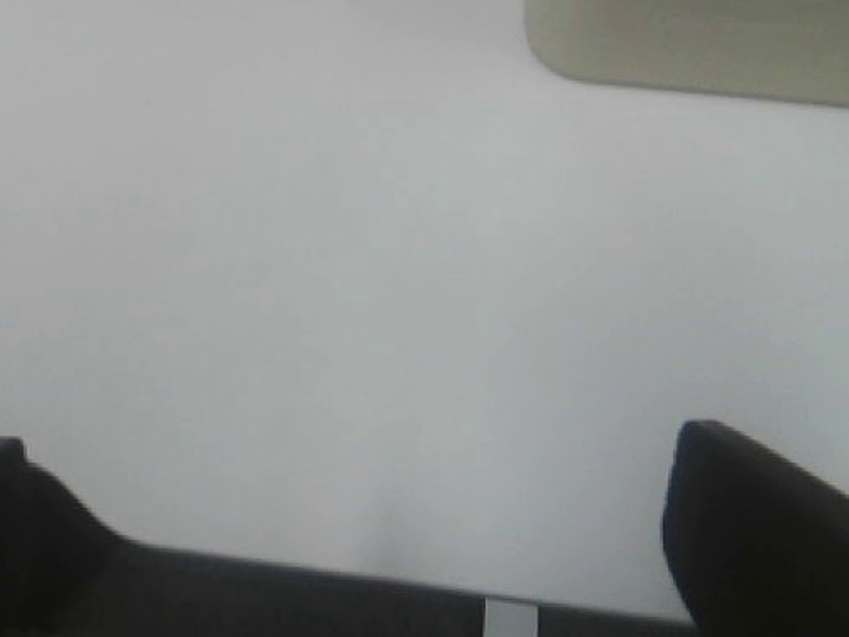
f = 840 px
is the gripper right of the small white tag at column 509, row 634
no

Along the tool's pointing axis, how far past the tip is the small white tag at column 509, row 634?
It's 130 millimeters.

